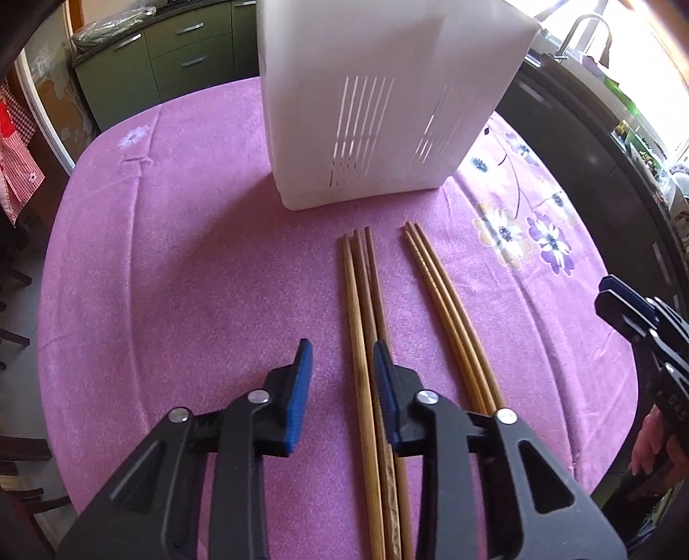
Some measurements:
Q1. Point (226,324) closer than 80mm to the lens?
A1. no

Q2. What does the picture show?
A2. A gripper above thin wooden sticks on a purple tablecloth, with a white slotted container behind them in a kitchen.

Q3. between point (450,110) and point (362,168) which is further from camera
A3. point (362,168)

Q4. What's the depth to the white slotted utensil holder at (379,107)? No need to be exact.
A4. 108mm

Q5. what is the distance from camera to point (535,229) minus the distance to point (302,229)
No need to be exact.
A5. 35mm

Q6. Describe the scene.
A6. A gripper with blue-tipped jaws reaches over a table covered with a purple floral cloth, where several thin wooden sticks lie in two groups. A white plastic container with slots stands behind them. Green cabinets, a dark counter and a faucet by a bright window are in the background.

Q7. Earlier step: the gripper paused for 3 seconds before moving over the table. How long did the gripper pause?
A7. 3 seconds

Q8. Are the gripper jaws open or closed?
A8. Open

